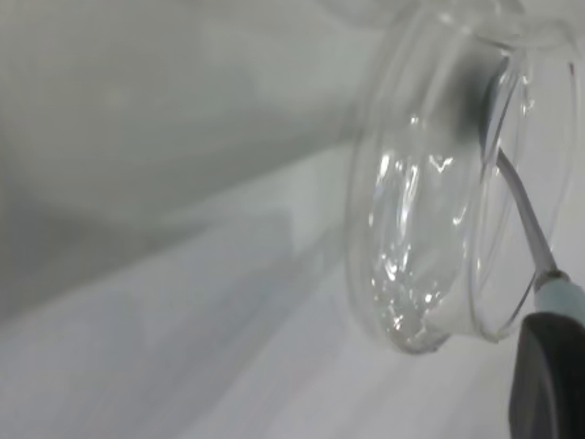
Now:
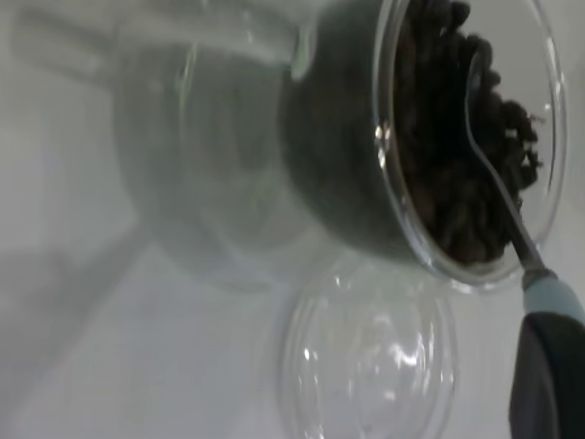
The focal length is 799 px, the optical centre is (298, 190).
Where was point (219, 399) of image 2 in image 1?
[280, 167]
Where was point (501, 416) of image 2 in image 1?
[505, 246]
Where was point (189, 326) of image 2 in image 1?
[263, 41]
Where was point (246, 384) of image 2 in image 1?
[312, 153]
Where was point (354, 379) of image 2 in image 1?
[411, 174]
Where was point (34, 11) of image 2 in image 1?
out of view
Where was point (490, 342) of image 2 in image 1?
[516, 158]
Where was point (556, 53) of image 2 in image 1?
out of view
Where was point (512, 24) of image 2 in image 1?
out of view
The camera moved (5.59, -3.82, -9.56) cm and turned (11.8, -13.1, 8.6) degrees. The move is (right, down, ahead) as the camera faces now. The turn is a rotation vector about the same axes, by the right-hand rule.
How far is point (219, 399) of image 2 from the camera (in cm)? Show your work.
Match in image 1: (280, 167)
Lens distortion: small
Corrected for the turn = (280, 167) rotated by (-11.8, 13.1, -8.6) degrees = (476, 323)
Parallax in x = 476 − 219 = 257 px
Pixels from centre = 476 − 298 = 178 px
Depth = (focal length × move right − pixels from centre × move ahead) ÷ parallax = (799 × 5.59 − 178 × (-9.56)) ÷ 257 = (4466.41 − (-1701.68)) ÷ 257 = 6168.09 ÷ 257 = 24.0 cm
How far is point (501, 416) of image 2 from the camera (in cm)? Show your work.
Match in image 1: (505, 246)
Lens distortion: small
Corrected for the turn = (505, 246) rotated by (-11.8, 13.1, -8.6) degrees = (748, 379)
Parallax in x = 748 − 501 = 247 px
Pixels from centre = 748 − 298 = 450 px
Depth = (focal length × move right − pixels from centre × move ahead) ÷ parallax = (799 × 5.59 − 450 × (-9.56)) ÷ 247 = (4466.41 − (-4302)) ÷ 247 = 8768.41 ÷ 247 = 35.5 cm
